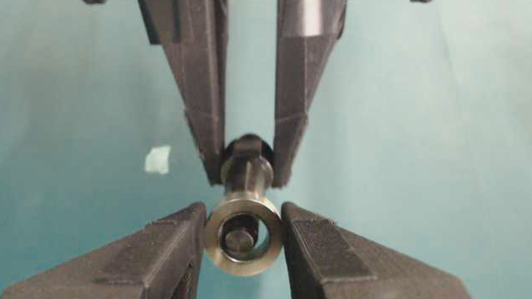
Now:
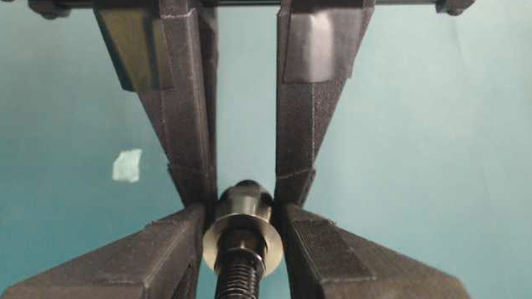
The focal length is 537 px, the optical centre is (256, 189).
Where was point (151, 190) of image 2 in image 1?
[178, 181]
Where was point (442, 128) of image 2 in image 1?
[435, 133]
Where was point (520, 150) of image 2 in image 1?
[506, 153]
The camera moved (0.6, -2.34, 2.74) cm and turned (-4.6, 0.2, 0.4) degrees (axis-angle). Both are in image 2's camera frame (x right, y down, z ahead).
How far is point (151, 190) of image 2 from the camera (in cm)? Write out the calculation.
In image 1: (178, 181)
Lens distortion: small
Corrected for the turn = (178, 181) rotated by (4.6, -0.2, -0.4) degrees = (176, 138)
Disparity in y = 138 − 190 = -52 px
Pixels from centre = 138 − 189 = -51 px
Depth = (focal length × move down − pixels from centre × move ahead) ÷ disparity = (537 × (-2.34) − (-51) × 2.74) ÷ (-52) = (-1256.58 − (-139.74)) ÷ (-52) = -1116.84 ÷ (-52) = 21.5 cm
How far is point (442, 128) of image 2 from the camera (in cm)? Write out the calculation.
In image 1: (435, 133)
Lens distortion: small
Corrected for the turn = (435, 133) rotated by (4.6, -0.2, -0.4) degrees = (434, 88)
Disparity in y = 88 − 128 = -40 px
Pixels from centre = 88 − 189 = -101 px
Depth = (focal length × move down − pixels from centre × move ahead) ÷ disparity = (537 × (-2.34) − (-101) × 2.74) ÷ (-40) = (-1256.58 − (-276.74)) ÷ (-40) = -979.84 ÷ (-40) = 24.5 cm
